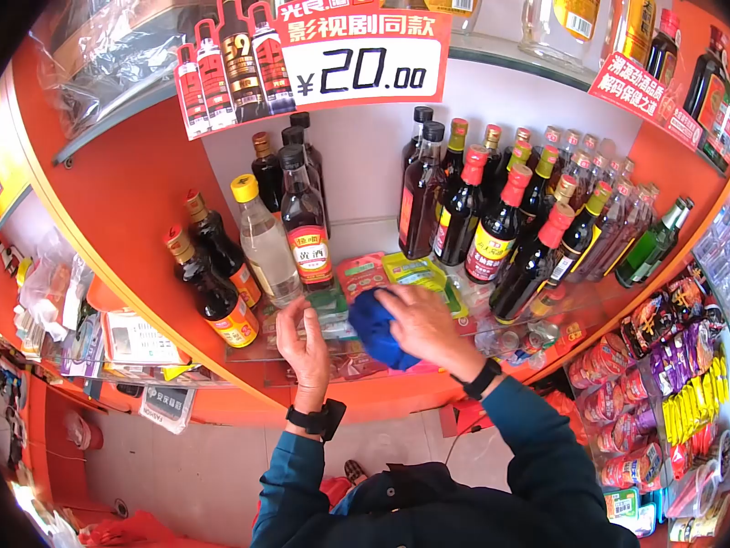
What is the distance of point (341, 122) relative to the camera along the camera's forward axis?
0.439 m

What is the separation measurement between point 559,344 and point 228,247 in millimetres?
1008

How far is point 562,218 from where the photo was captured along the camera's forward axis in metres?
0.275

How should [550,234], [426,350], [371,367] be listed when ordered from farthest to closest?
1. [371,367]
2. [426,350]
3. [550,234]

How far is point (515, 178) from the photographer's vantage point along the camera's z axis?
32.5 cm

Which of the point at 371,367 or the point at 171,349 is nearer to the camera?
the point at 171,349

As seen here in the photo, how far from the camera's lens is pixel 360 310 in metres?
0.448

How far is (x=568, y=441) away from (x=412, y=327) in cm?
27.6

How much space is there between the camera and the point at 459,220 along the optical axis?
1.460 feet

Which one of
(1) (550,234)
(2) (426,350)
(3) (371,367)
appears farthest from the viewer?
(3) (371,367)

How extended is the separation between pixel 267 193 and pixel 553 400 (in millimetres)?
1310

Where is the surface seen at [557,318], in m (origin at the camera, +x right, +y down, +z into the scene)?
(0.659, 0.154, 0.791)

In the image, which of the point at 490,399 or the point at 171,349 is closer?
the point at 490,399

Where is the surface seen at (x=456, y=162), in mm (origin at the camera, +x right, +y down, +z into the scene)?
(160, -196, 447)

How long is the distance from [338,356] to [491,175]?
586 mm

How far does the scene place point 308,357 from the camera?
1.196 feet

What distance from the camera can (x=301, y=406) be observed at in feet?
1.201

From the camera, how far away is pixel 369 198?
0.544 metres

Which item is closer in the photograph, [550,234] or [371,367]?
[550,234]

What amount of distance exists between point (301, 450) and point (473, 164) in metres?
0.484

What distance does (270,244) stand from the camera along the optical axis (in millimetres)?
376

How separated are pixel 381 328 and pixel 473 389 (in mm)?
169

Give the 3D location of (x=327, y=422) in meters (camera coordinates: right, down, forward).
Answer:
(-0.064, 0.237, 0.403)
